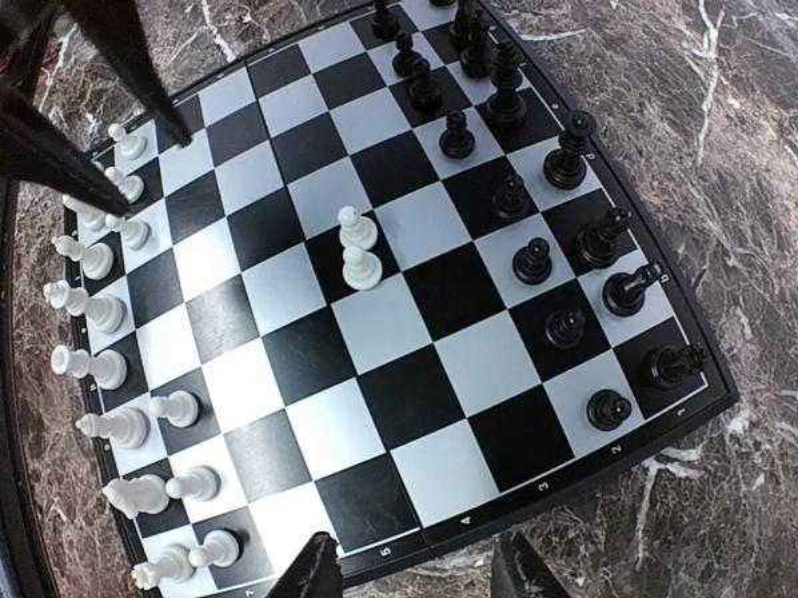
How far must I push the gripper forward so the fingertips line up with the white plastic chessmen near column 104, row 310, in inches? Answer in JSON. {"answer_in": 4.2}
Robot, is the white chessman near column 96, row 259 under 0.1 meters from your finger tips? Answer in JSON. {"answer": false}
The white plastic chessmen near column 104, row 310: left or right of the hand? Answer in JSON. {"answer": "left"}
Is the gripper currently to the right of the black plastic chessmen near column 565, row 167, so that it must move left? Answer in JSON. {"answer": false}
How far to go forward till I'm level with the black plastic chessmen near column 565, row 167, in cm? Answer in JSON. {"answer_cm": 12.4}
